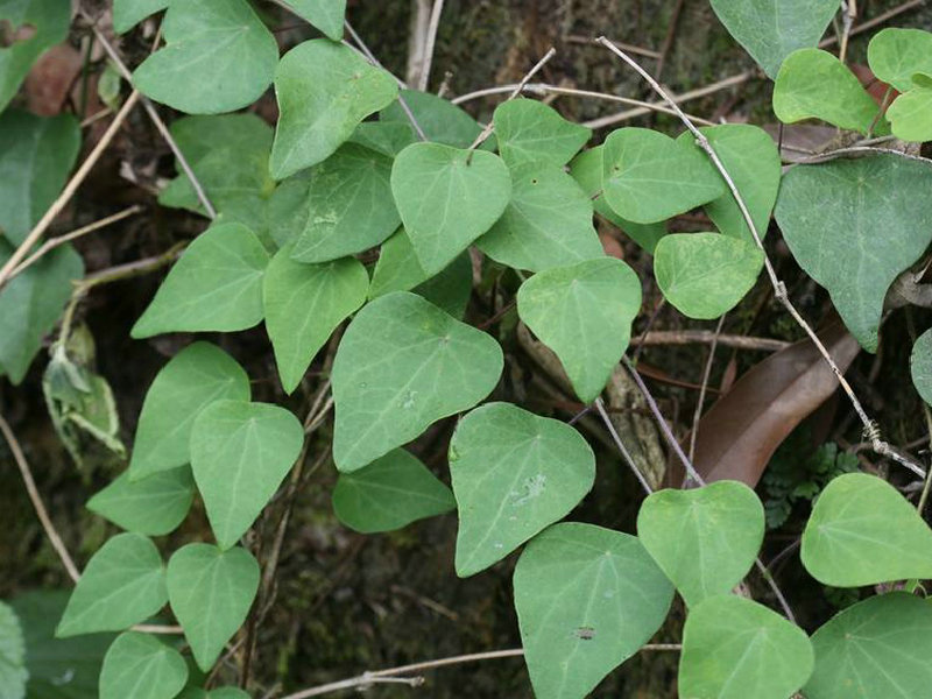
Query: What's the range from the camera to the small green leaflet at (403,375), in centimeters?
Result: roughly 39.1 cm
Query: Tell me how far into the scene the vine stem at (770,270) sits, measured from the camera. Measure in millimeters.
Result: roughly 405 mm
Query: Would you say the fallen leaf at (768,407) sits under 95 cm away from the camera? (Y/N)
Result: Y
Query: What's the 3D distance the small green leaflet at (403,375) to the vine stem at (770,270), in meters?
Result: roughly 0.099 m
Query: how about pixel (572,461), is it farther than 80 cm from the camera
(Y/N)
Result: N
